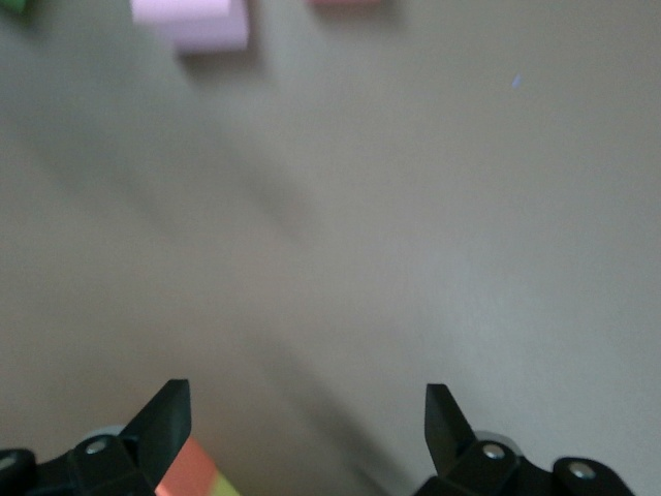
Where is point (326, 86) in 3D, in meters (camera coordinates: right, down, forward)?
(-0.005, -0.128, 0.307)

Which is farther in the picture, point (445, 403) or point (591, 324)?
point (591, 324)

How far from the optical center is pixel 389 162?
1.041ft

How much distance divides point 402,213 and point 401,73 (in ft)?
0.351

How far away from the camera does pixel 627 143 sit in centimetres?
31.8

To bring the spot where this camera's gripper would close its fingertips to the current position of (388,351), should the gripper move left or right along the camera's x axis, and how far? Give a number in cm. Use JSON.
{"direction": "right", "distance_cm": 5.8}

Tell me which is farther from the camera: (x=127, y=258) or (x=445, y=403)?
(x=127, y=258)

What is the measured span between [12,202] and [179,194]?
13.3 centimetres

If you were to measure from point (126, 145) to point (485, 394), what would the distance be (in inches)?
14.41

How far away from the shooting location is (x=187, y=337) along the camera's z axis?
339mm

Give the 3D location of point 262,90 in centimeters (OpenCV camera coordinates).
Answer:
(-5.4, -12.4, 30.6)

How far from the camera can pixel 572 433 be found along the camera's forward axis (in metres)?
0.361

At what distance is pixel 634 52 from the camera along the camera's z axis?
1.003 ft

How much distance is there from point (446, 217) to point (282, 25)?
195mm

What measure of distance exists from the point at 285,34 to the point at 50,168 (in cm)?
21.2

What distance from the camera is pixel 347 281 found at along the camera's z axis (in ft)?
1.094

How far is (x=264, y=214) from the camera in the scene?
1.058ft

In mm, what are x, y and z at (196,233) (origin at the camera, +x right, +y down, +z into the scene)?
(-111, -16, 324)

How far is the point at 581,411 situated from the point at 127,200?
432 mm

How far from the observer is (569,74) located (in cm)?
30.8

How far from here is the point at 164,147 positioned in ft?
1.023

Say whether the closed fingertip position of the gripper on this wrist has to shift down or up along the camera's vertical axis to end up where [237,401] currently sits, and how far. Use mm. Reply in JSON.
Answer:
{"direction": "down", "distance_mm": 68}

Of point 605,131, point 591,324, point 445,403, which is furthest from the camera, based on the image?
point 591,324

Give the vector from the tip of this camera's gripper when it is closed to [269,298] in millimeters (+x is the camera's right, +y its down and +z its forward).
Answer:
(-44, -24, 170)

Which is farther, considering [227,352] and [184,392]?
[227,352]

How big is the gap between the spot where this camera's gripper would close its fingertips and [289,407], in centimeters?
20.4

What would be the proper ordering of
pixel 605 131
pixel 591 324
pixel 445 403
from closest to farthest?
pixel 445 403, pixel 605 131, pixel 591 324
